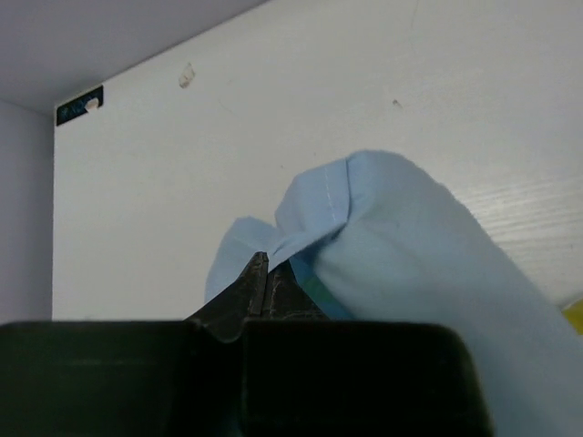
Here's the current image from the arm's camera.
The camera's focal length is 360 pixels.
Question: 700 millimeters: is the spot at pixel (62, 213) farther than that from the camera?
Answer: no

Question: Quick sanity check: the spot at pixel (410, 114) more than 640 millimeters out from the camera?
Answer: no

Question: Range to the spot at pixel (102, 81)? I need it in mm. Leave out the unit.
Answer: 521

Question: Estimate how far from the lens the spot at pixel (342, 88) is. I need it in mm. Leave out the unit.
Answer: 353

